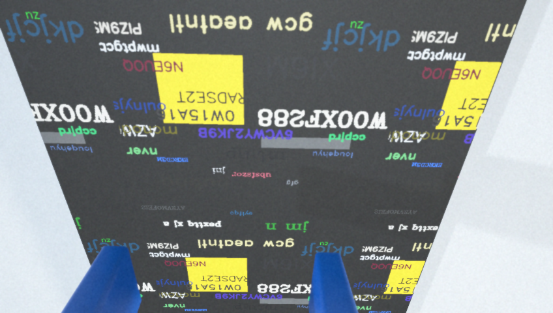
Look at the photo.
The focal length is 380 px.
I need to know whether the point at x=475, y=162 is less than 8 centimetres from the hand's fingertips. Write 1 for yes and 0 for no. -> 0
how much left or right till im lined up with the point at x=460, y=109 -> right by 6.8 centimetres
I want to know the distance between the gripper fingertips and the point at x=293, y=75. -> about 5.8 centimetres
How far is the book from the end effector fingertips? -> about 4.8 centimetres
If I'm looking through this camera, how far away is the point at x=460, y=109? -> about 11.8 centimetres
